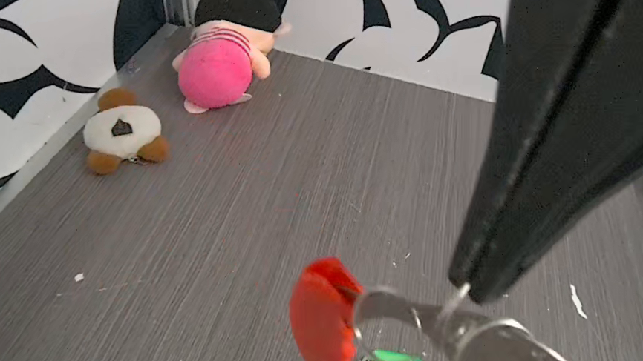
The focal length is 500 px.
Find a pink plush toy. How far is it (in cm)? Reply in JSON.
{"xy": [223, 60], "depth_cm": 58.4}
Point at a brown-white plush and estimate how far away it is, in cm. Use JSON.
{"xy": [124, 128], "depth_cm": 52.8}
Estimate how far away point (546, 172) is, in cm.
9.8
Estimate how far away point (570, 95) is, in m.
0.093
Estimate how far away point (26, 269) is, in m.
0.438
